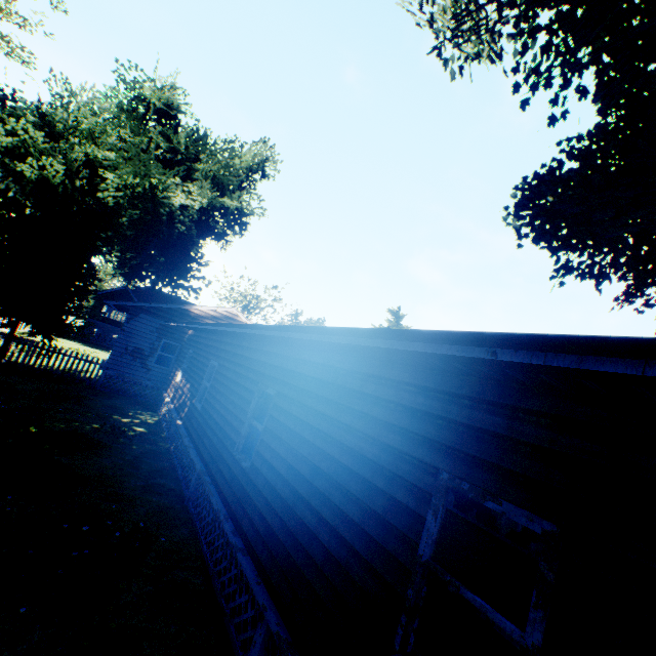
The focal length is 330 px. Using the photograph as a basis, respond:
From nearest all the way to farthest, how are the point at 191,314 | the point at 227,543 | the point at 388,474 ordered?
the point at 388,474
the point at 227,543
the point at 191,314

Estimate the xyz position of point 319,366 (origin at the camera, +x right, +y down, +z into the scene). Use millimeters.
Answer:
(-148, 652, 5562)

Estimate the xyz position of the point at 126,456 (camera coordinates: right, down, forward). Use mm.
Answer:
(-6198, 3959, 10094)

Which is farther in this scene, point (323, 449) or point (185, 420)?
point (185, 420)

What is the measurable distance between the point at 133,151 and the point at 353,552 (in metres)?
30.6

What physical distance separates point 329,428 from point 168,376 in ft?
56.0

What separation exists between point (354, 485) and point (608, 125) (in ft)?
74.8

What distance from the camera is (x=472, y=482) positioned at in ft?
9.25

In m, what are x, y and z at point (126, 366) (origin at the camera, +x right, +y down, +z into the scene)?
(-11.00, 2.10, 17.91)

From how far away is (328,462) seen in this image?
14.6 feet

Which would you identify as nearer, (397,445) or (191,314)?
(397,445)

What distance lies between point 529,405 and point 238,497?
5483mm

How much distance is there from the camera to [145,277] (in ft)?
123

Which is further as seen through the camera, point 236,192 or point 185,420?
point 236,192

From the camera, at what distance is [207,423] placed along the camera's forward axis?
30.7ft

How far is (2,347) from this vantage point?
11609mm

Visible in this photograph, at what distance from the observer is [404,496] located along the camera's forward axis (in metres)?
3.30

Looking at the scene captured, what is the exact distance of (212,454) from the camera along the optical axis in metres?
8.12

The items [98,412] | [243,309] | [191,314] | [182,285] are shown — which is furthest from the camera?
[243,309]

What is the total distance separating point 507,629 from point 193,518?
24.7ft

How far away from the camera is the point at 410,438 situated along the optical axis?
3.51 metres

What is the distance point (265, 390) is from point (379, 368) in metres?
3.40

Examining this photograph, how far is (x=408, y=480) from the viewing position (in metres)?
3.34
